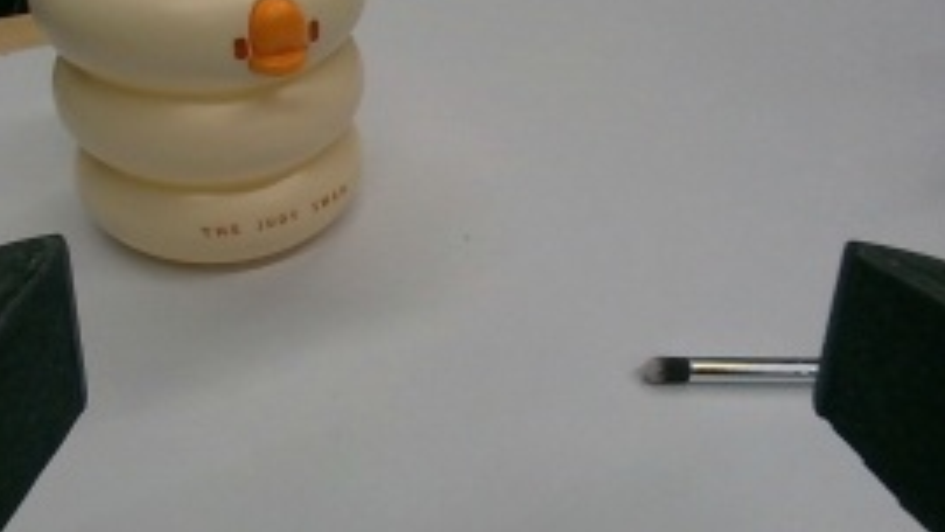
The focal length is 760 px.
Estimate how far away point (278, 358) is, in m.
0.230
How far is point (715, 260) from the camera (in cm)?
27.3
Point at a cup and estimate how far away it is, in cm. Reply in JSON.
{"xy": [197, 71], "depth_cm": 20.8}
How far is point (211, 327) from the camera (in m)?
0.238
